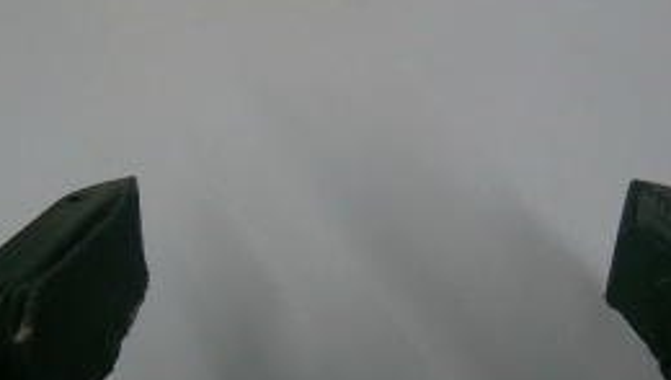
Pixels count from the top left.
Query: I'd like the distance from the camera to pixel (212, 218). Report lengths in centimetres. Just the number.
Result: 16.5
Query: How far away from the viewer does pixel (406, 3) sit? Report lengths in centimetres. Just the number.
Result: 21.2
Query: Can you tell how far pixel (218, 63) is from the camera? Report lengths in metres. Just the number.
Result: 0.196
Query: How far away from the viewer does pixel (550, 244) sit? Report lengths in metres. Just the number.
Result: 0.161
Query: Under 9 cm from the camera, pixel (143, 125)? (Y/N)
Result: N.
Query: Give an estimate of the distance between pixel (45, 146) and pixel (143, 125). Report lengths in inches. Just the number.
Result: 1.2
